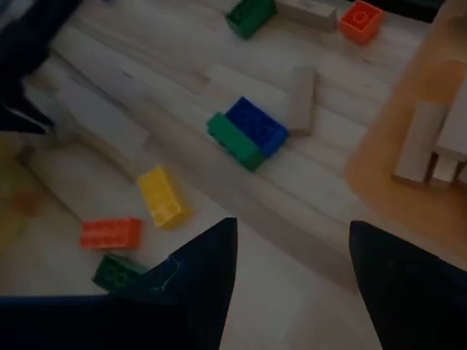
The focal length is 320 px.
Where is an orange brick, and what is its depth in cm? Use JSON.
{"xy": [363, 18], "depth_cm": 32.5}
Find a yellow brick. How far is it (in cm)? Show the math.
Pixel: (163, 200)
Edge pixels: (149, 172), (176, 226)
Size in the image = sqrt((176 - 149)^2 + (226 - 172)^2) = 60 px
True size ≈ 6.7 cm
Distance from the camera = focal length * true size / size in the image = 320 * 6.7 / 60 = 35.7 cm
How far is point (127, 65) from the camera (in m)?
0.444
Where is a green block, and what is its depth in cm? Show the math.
Pixel: (237, 144)
Edge pixels: (211, 119), (259, 164)
Size in the image = sqrt((259 - 211)^2 + (164 - 119)^2) = 66 px
True size ≈ 6.9 cm
Distance from the camera = focal length * true size / size in the image = 320 * 6.9 / 66 = 33.5 cm
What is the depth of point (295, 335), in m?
0.269
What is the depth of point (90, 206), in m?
0.384
